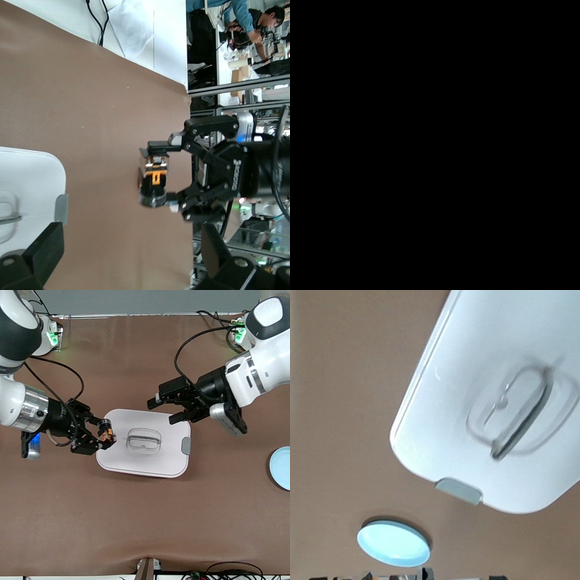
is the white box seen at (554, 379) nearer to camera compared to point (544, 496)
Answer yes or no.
yes
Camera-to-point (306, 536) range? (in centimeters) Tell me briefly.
Looks like 97.2 centimetres.
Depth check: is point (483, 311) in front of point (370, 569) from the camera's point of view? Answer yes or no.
yes
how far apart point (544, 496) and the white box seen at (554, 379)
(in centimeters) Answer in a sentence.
They're about 17.7 centimetres apart.
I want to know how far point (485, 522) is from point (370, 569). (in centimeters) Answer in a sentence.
My estimate is 42.4 centimetres.
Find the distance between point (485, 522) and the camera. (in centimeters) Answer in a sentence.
The camera is 79.1 centimetres from point (485, 522).
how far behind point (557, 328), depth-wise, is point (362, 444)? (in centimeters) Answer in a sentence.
It's 36.4 centimetres farther away.
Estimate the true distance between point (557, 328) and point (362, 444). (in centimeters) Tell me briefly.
Approximately 45.5 centimetres.
